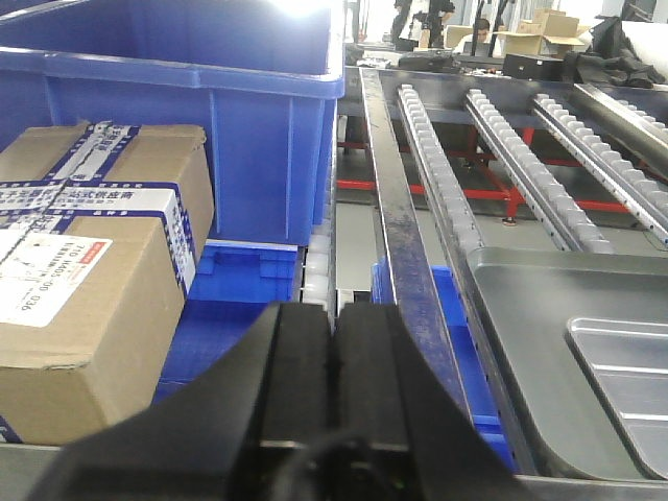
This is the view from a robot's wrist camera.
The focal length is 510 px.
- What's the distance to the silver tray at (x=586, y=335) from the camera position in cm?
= 42.0
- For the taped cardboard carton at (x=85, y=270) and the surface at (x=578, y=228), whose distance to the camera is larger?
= surface at (x=578, y=228)
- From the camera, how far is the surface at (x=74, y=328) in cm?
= 25.8
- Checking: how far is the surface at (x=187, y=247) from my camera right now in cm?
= 39.5
